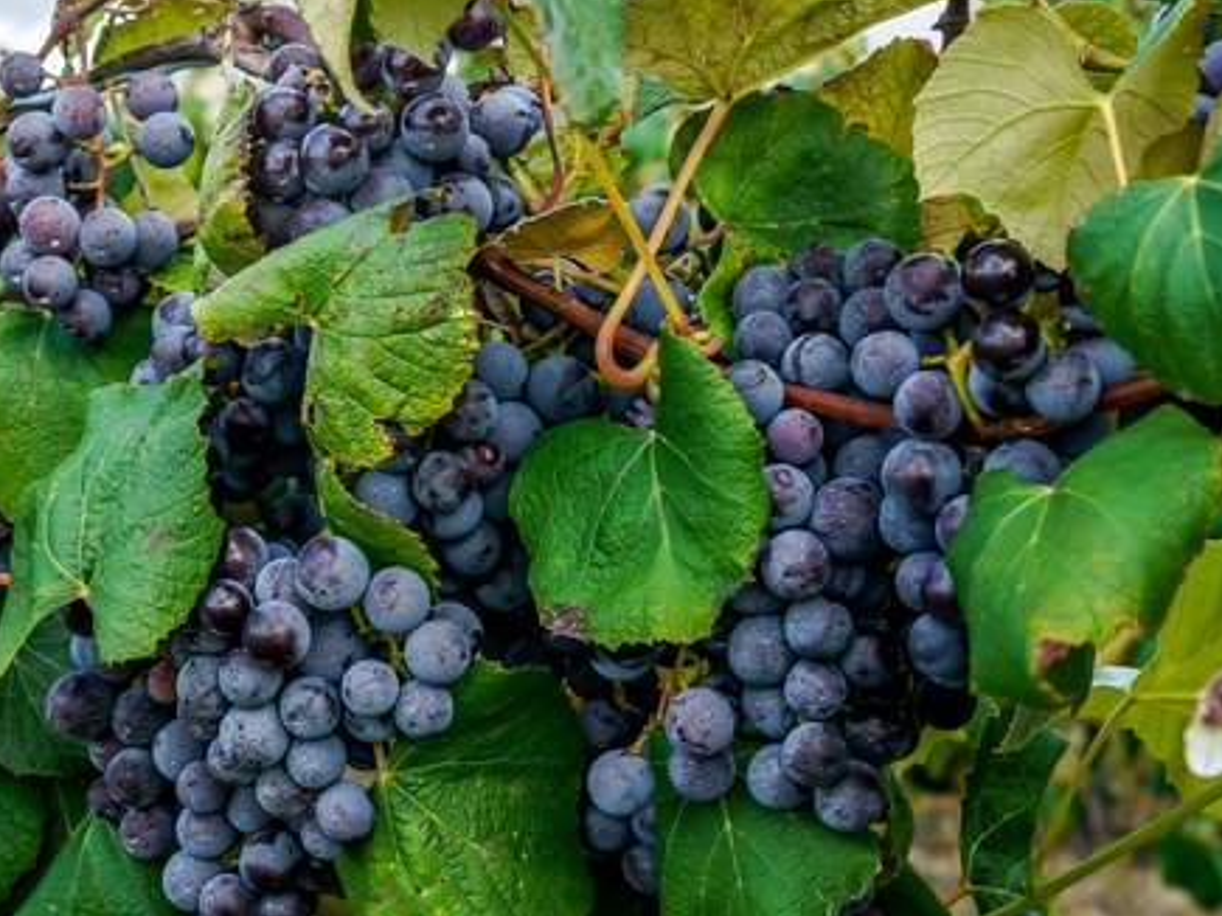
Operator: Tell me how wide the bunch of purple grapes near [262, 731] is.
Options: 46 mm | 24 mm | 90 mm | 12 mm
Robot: 90 mm
